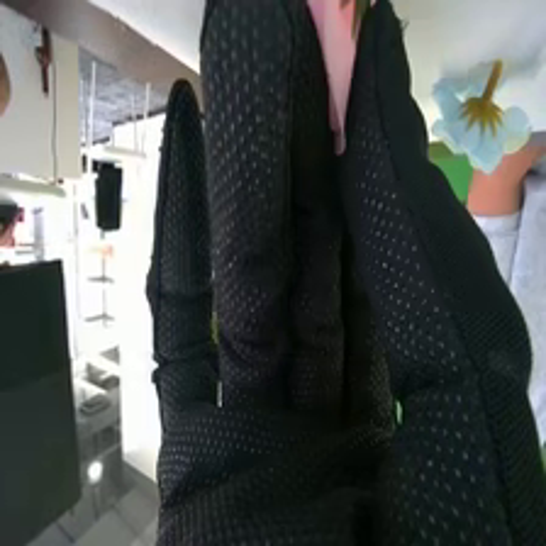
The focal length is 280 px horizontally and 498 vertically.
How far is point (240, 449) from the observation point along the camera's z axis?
74 mm

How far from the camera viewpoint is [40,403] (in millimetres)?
655

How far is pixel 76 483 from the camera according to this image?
2.462 ft

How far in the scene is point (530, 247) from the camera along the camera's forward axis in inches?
19.90
